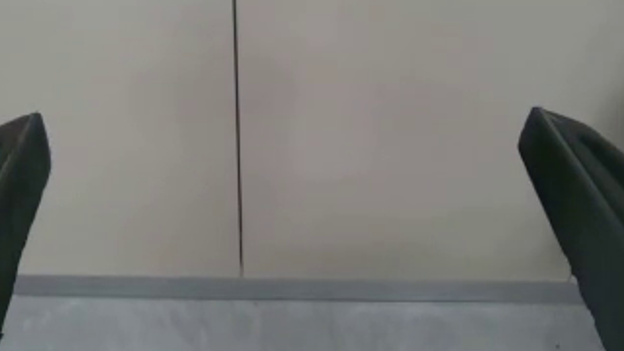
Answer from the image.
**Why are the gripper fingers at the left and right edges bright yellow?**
They aren't bright yellow; the gripper fingers are black or very dark.

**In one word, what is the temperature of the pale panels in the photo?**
Unknown

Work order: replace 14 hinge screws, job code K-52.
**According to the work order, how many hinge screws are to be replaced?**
14 hinge screws

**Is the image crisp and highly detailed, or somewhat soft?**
Somewhat soft

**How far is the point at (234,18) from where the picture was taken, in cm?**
54.2 cm

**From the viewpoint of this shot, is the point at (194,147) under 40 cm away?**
no

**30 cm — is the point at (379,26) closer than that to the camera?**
no

